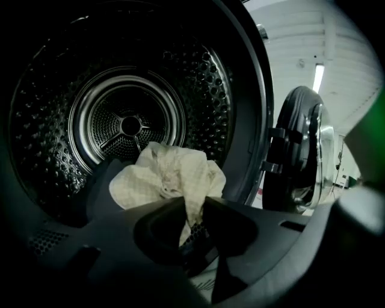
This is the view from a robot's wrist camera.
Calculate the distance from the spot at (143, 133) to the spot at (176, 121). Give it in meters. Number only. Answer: 0.191
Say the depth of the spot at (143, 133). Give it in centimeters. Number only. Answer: 42.3
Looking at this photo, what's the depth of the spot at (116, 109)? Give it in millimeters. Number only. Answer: 321
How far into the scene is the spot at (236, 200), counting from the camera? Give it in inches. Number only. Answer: 5.8
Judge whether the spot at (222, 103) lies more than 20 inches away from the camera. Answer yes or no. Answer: no
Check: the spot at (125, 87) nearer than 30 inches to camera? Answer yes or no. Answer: yes
